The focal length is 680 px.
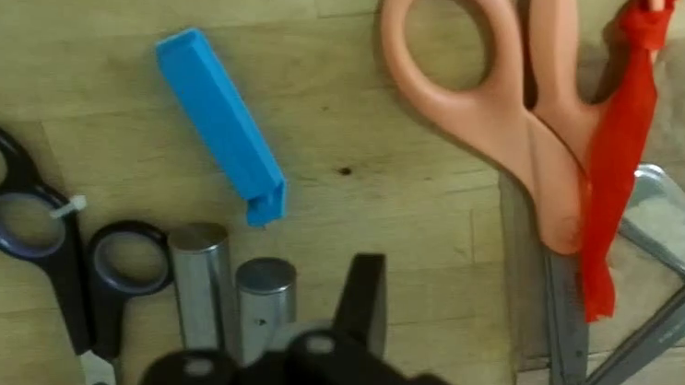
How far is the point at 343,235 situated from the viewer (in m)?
0.239

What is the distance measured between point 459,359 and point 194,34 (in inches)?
6.04

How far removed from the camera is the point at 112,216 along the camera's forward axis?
24.0 cm

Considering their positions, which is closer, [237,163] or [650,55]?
[650,55]

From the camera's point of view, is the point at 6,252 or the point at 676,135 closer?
the point at 676,135

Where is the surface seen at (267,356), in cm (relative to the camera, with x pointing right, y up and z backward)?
(-1.3, -2.9, -12.3)

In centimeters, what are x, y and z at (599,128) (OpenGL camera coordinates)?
(8.1, 2.0, -20.5)

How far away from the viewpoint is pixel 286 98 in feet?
0.713

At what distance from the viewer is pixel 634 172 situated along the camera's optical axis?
0.692 ft

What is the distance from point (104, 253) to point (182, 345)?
0.045 m

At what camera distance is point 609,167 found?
205 millimetres

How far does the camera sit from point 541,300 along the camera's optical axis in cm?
24.7

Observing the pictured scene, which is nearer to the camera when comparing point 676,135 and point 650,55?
point 650,55

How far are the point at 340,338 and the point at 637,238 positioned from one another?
0.152 m

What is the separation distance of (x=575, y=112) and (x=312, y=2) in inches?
3.41

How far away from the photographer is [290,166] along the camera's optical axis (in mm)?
228

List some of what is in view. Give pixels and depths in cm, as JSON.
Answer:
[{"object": "blue clip", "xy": [220, 121], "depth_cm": 21.1}, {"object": "red ribbon", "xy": [621, 141], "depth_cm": 20.0}, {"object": "peach scissors", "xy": [549, 178], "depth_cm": 21.5}]

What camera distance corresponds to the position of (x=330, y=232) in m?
0.239
